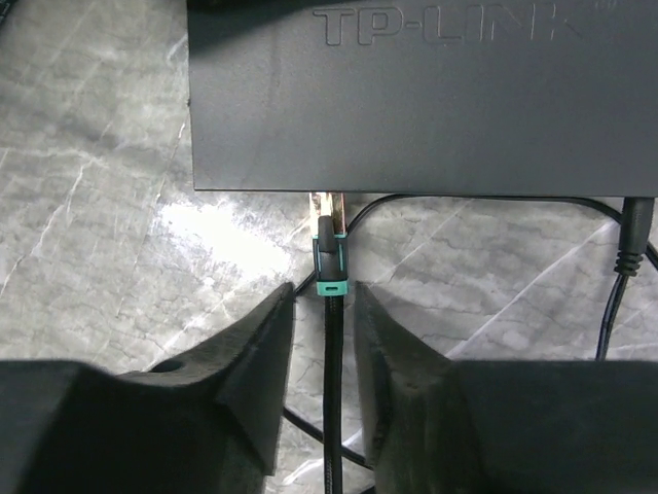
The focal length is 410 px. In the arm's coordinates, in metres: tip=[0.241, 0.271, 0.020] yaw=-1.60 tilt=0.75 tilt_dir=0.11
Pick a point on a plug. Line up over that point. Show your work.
Plug: at (330, 257)
Spot straight below the gripper: (322, 295)
Offset right in the picture ≈ 0.004 m
Offset up in the picture ≈ 0.015 m
Picture right, in the arm's axes = (cos(yaw), sin(yaw)) = (cos(-1.60), sin(-1.60)) = (-0.029, -1.000)
Picture up, in the arm's axes = (-sin(yaw), cos(yaw)) = (1.000, -0.029)
Move = offset right × picture right + offset up × picture up = 0.004 × (-0.029, -1.000) + 0.015 × (1.000, -0.029) = (0.015, -0.004) m
Target = tip + move = (0.241, 0.271) + (0.015, -0.004) = (0.256, 0.267) m
Distance to move = √(0.015² + (-0.004)²) = 0.016 m
Already lined up (within 0.02 m)? 0.016 < 0.02, so yes
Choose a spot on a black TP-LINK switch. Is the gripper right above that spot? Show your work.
Black TP-LINK switch: at (422, 93)
Spot straight below the gripper: (322, 295)
Offset right in the picture ≈ 0.034 m
Offset up in the picture ≈ 0.068 m
Picture right, in the arm's axes = (cos(yaw), sin(yaw)) = (cos(-1.60), sin(-1.60)) = (-0.029, -1.000)
Picture up, in the arm's axes = (-sin(yaw), cos(yaw)) = (1.000, -0.029)
Move = offset right × picture right + offset up × picture up = 0.034 × (-0.029, -1.000) + 0.068 × (1.000, -0.029) = (0.067, -0.036) m
Target = tip + move = (0.241, 0.271) + (0.067, -0.036) = (0.308, 0.235) m
Distance to move = √(0.067² + (-0.036)²) = 0.076 m
Lined up (within 0.02 m)? 0.076 ≥ 0.02, so no
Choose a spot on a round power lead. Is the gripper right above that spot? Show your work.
Round power lead: at (627, 242)
Spot straight below the gripper: (322, 295)
Offset right in the picture ≈ 0.104 m
Offset up in the picture ≈ 0.021 m
Picture right, in the arm's axes = (cos(yaw), sin(yaw)) = (cos(-1.60), sin(-1.60)) = (-0.029, -1.000)
Picture up, in the arm's axes = (-sin(yaw), cos(yaw)) = (1.000, -0.029)
Move = offset right × picture right + offset up × picture up = 0.104 × (-0.029, -1.000) + 0.021 × (1.000, -0.029) = (0.018, -0.105) m
Target = tip + move = (0.241, 0.271) + (0.018, -0.105) = (0.259, 0.166) m
Distance to move = √(0.018² + (-0.105)²) = 0.107 m
Lined up (within 0.02 m)? 0.107 ≥ 0.02, so no
